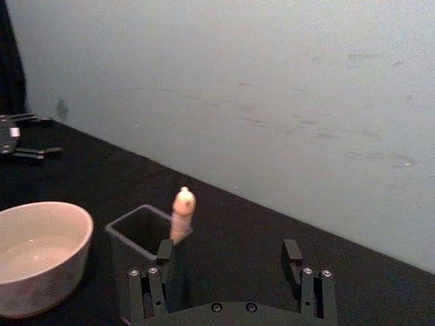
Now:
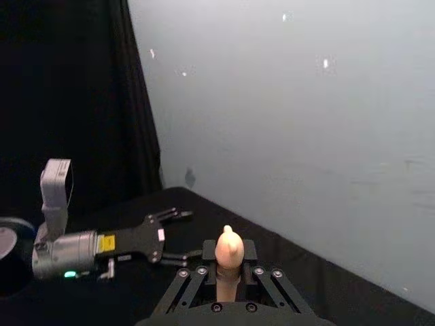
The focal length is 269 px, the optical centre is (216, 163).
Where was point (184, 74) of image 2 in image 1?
out of view
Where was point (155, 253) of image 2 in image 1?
[6, 146]
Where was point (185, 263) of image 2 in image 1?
[41, 156]
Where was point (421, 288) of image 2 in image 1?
[244, 185]
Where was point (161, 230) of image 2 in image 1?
[15, 128]
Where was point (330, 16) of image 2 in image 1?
out of view
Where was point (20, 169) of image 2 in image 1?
out of view
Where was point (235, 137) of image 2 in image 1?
[110, 62]
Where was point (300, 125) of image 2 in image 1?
[168, 51]
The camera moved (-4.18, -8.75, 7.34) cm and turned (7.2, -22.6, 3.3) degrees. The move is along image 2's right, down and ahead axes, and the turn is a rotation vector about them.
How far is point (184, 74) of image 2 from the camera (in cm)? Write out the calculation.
Same point in image 1: out of view, so can't triangulate
Depth ≈ 74.3 cm
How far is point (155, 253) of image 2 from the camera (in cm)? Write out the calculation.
Same point in image 1: (6, 146)
Lens distortion: small
Corrected for the turn = (6, 146) rotated by (-7.2, 22.6, -3.3) degrees = (142, 187)
Disparity in y = 187 - 253 = -66 px
Pixels from centre = 187 - 163 = 24 px
Depth = (focal length * move down - pixels from centre * move ahead) / disparity = (269 * (-8.75) - 24 * 7.34) / (-66) = (-2353.75 - 176.16) / (-66) = -2529.91 / (-66) = 38.3 cm
